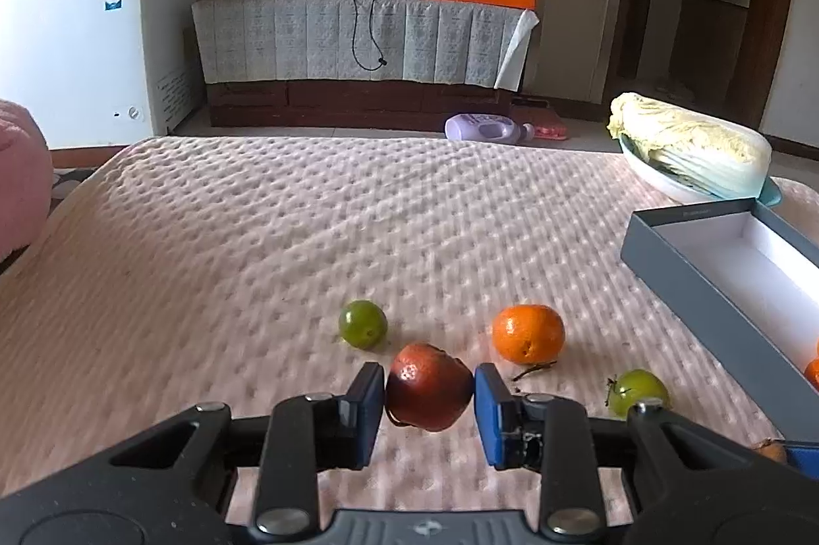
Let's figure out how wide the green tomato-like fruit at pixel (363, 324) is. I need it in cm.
2.7 centimetres
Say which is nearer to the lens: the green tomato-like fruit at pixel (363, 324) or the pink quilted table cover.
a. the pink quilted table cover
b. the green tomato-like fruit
b. the green tomato-like fruit
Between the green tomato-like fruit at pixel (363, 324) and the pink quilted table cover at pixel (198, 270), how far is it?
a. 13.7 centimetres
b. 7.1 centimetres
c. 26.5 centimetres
a. 13.7 centimetres
